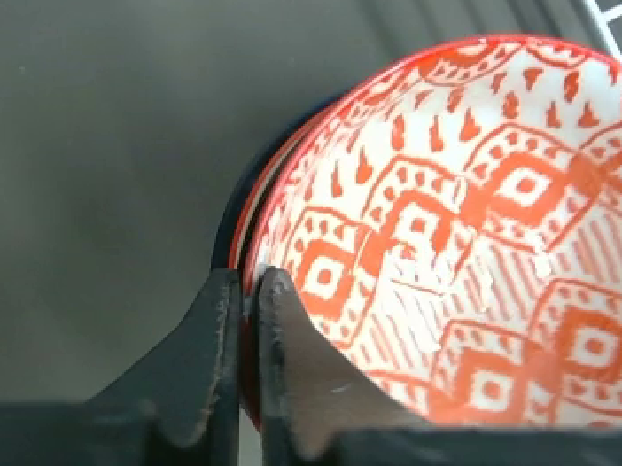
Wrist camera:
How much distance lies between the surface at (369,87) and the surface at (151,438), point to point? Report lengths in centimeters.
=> 11.2 cm.
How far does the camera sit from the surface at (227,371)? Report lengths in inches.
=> 3.6 in.
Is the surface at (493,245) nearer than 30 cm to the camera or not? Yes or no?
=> Yes.
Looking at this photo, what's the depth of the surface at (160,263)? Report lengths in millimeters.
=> 237 mm.
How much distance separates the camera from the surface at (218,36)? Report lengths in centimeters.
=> 24.0 cm.
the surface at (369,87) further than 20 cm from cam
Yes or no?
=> No.
